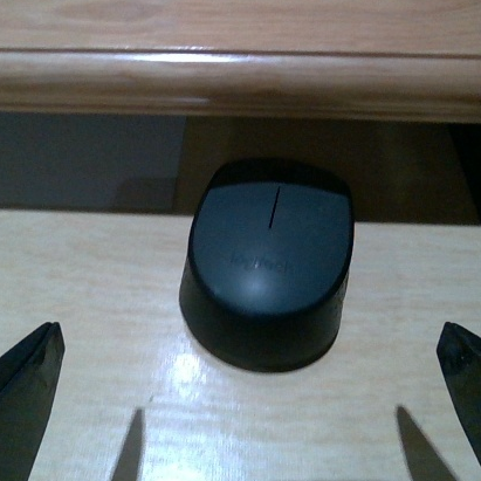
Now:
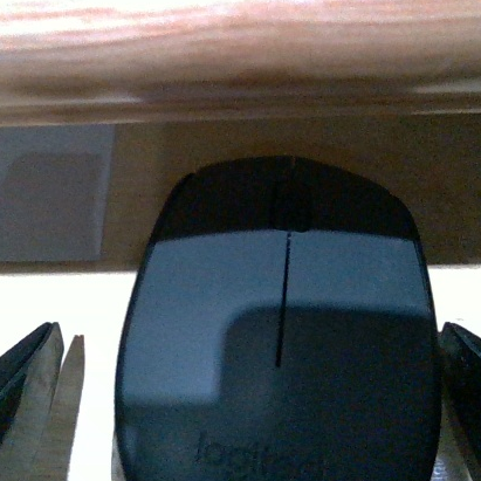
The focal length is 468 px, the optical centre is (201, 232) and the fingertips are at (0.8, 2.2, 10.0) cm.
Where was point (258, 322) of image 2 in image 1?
[261, 214]
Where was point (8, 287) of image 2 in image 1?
[123, 220]
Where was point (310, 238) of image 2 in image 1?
[291, 187]
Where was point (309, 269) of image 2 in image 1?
[289, 198]
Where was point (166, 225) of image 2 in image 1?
[215, 182]
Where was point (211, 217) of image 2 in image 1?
[238, 177]
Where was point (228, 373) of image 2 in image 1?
[245, 232]
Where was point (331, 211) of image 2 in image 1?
[304, 178]
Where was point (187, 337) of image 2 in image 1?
[227, 220]
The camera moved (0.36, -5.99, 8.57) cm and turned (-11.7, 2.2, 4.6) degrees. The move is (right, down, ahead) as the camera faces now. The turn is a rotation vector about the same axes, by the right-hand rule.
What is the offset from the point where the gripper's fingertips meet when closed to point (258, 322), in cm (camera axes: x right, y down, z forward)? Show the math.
In image 1: (261, 214)
Lens distortion: small
Corrected for the turn = (261, 214) rotated by (11.7, -2.2, -4.6) degrees = (239, 112)
Parallax in y = 112 − 322 = -210 px
Pixels from centre = 112 − 232 = -120 px
Depth = (focal length × move down − pixels from centre × move ahead) / parallax = (468 × (-5.99) − (-120) × 8.57) / (-210) = (-2803.32 − (-1028.4)) / (-210) = -1774.92 / (-210) = 8.5 cm
Right of the camera = (x − centre x) × depth / focal length = (258 − 201) × 8.5 / 468 = 1.0 cm
Down from the camera = (y − centre y) × depth / focal length = (322 − 232) × 8.5 / 468 = 1.6 cm
Offset = (right, down, depth) − fingertips = (1.0, 1.6, 8.5) − (0.8, 2.2, 10.0) = (0.2, -0.6, -1.5) cm
Between the fingers? maybe
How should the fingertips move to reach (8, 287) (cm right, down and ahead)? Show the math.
In image 1: (123, 220)
Lens distortion: small
Corrected for the turn = (123, 220) rotated by (11.7, -2.2, -4.6) degrees = (97, 129)
Parallax in y = 129 − 287 = -158 px
Pixels from centre = 129 − 232 = -103 px
Depth = (focal length × move down − pixels from centre × move ahead) / parallax = (468 × (-5.99) − (-103) × 8.57) / (-158) = (-2803.32 − (-882.71)) / (-158) = -1920.61 / (-158) = 12.2 cm
Right of the camera = (x − centre x) × depth / focal length = (8 − 201) × 12.2 / 468 = -5.0 cm
Down from the camera = (y − centre y) × depth / focal length = (287 − 232) × 12.2 / 468 = 1.4 cm
Offset = (right, down, depth) − fingertips = (-5.0, 1.4, 12.2) − (0.8, 2.2, 10.0) = (-5.8, -0.8, 2.2) cm
Between the fingers? no
